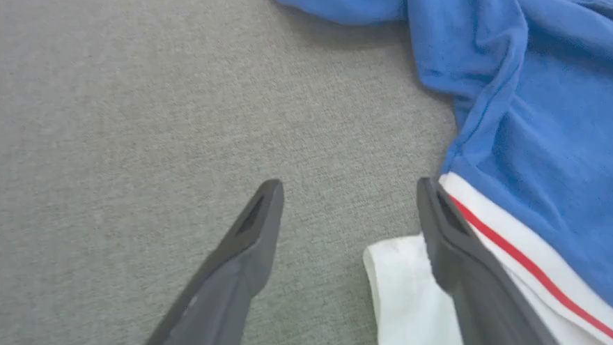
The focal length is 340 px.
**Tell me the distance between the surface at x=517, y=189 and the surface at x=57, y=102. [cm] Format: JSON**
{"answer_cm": 25.0}

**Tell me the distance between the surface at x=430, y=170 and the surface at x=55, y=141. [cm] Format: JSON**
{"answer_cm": 19.8}

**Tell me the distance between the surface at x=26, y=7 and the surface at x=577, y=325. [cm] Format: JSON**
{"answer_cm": 39.1}

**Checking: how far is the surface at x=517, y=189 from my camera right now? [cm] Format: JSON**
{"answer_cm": 15.0}

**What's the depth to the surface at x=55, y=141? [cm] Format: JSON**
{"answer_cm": 18.8}

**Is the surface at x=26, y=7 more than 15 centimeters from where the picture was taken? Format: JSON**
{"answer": true}

